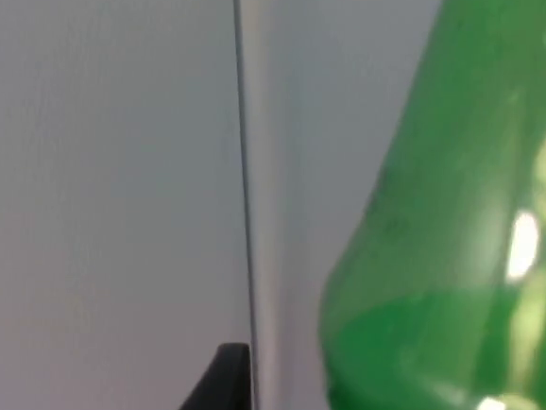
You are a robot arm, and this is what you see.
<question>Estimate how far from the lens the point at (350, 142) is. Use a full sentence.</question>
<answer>Relative to the camera, the point at (350, 142) sits at a depth of 26.7 centimetres.</answer>
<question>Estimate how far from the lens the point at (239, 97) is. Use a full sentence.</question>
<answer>Relative to the camera, the point at (239, 97) sits at a depth of 23.0 centimetres.</answer>
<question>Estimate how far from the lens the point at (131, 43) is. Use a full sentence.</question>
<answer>Relative to the camera, the point at (131, 43) sits at a depth of 20.1 centimetres.</answer>
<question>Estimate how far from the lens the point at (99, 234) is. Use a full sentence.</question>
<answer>Relative to the camera, the point at (99, 234) sits at a depth of 21.0 centimetres.</answer>
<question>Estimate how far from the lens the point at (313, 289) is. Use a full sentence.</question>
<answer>Relative to the camera, the point at (313, 289) sits at a depth of 27.7 centimetres.</answer>
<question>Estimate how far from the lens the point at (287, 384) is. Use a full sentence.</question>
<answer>Relative to the camera, the point at (287, 384) sits at a depth of 28.1 centimetres.</answer>
